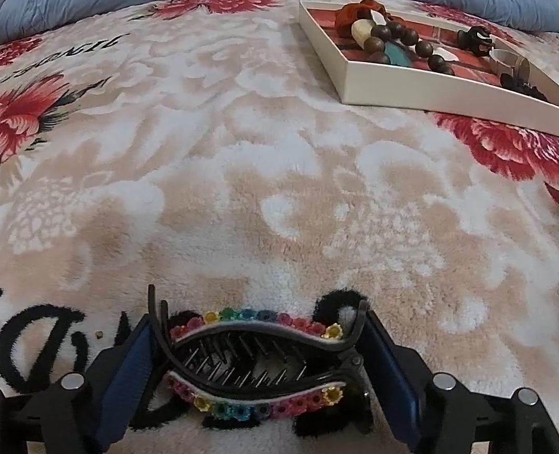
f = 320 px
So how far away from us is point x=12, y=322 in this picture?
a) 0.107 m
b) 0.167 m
a
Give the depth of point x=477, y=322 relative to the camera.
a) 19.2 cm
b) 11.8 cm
b
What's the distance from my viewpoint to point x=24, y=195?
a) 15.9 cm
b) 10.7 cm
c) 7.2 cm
a
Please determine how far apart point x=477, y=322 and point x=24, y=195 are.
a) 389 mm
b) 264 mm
b
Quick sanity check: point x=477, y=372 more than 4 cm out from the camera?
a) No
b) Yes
b
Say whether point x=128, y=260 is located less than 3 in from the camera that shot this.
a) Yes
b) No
b
